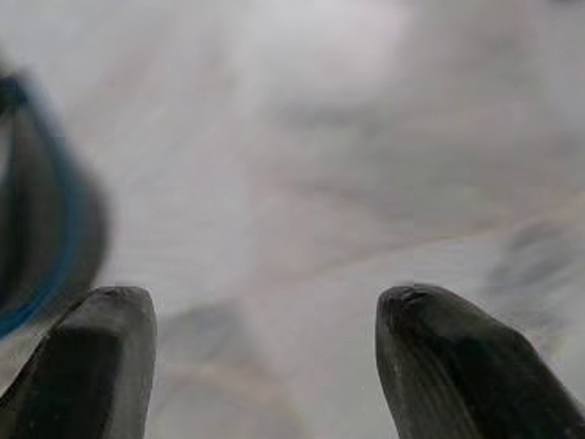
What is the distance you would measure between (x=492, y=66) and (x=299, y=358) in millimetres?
423

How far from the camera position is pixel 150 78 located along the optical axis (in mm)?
780

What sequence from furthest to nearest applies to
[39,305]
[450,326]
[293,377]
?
[293,377]
[39,305]
[450,326]

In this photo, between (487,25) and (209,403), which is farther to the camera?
(487,25)

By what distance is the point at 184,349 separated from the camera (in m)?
0.671

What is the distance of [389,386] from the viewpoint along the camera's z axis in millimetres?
99

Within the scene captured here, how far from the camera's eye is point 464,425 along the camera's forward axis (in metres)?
0.068

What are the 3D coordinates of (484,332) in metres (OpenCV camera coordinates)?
(0.022, 0.013, 0.077)

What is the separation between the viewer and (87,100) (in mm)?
779

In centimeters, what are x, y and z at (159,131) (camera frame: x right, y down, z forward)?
(-16.1, -10.5, 76.3)

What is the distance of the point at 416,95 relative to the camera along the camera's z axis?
78.5cm

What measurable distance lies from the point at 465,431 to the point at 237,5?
2.588 feet

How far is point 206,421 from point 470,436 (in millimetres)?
625

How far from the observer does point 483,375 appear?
69 mm

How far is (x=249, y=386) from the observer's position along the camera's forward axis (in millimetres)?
652

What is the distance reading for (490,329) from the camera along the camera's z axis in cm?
7.7

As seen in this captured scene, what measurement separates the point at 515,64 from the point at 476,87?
0.183 feet

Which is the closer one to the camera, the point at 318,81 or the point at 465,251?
the point at 465,251

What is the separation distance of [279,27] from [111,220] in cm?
31.1

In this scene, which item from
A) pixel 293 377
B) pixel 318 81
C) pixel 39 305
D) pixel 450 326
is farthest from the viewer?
pixel 318 81

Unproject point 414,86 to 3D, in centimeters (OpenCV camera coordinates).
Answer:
(14.2, -15.7, 79.0)

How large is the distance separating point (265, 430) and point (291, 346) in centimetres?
9.0
